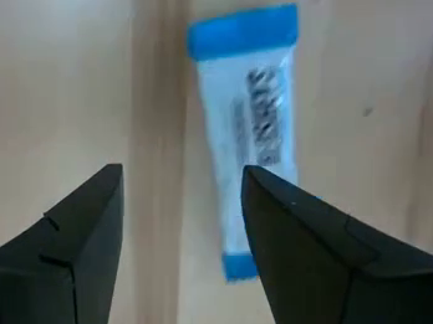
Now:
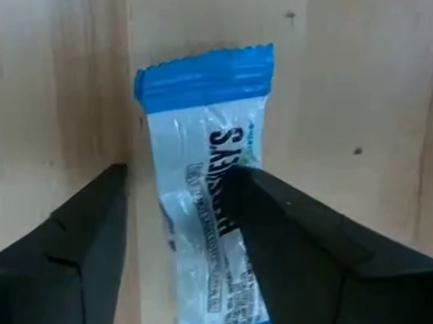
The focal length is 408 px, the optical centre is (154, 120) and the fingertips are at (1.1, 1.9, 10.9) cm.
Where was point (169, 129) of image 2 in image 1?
[215, 76]
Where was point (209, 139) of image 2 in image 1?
[247, 80]
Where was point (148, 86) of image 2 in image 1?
[198, 39]
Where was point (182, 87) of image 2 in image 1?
[225, 40]
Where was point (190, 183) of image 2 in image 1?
[232, 117]
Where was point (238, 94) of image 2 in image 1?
[270, 44]
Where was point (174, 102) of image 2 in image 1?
[219, 51]
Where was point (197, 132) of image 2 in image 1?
[237, 77]
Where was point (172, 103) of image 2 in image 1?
[217, 52]
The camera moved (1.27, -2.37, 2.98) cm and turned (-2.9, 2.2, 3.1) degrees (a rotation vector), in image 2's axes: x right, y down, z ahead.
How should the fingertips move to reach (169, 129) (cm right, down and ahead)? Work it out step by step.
Same point in image 1: (215, 76)
Lens distortion: small
Without the rotation = (215, 76) rotated by (2.9, -2.2, -3.1) degrees = (196, 52)
Parallax in y = 52 - 129 = -77 px
Pixels from centre = 52 - 120 = -68 px
Depth = (focal length * move down - pixels from centre * move ahead) / parallax = (408 * (-2.37) - (-68) * 2.98) / (-77) = (-966.96 - (-202.64)) / (-77) = -764.32 / (-77) = 9.9 cm
Right of the camera = (x - centre x) * depth / focal length = (169 - 154) * 9.9 / 408 = 0.4 cm
Down from the camera = (y - centre y) * depth / focal length = (129 - 120) * 9.9 / 408 = 0.2 cm
From the fingertips = (right, down, depth) - fingertips = (0.4, 0.2, 9.9) - (1.1, 1.9, 10.9) = (-0.7, -1.7, -1.0) cm
Would closing now pinch that exact spot? no
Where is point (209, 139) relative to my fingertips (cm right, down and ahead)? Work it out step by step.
Same point in image 1: (247, 80)
Lens distortion: small
Without the rotation = (247, 80) rotated by (2.9, -2.2, -3.1) degrees = (228, 55)
Parallax in y = 55 - 139 = -84 px
Pixels from centre = 55 - 120 = -65 px
Depth = (focal length * move down - pixels from centre * move ahead) / parallax = (408 * (-2.37) - (-65) * 2.98) / (-84) = (-966.96 - (-193.7)) / (-84) = -773.26 / (-84) = 9.2 cm
Right of the camera = (x - centre x) * depth / focal length = (209 - 154) * 9.2 / 408 = 1.2 cm
Down from the camera = (y - centre y) * depth / focal length = (139 - 120) * 9.2 / 408 = 0.4 cm
From the fingertips = (right, down, depth) - fingertips = (1.2, 0.4, 9.2) - (1.1, 1.9, 10.9) = (0.1, -1.5, -1.7) cm
Would closing now pinch that exact spot? no
